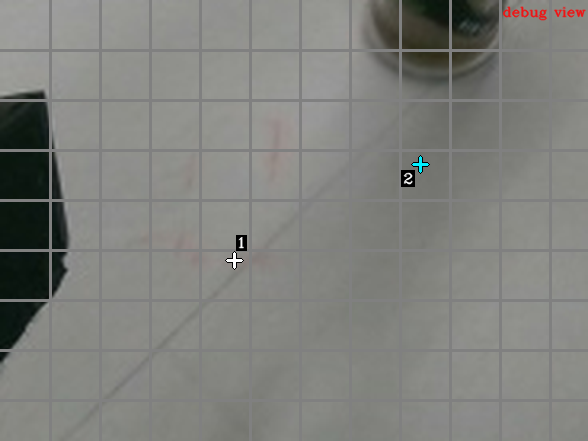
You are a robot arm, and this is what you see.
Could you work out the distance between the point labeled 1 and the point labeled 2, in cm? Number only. 5.7
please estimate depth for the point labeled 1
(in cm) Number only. 18.0
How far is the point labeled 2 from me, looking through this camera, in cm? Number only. 19.0
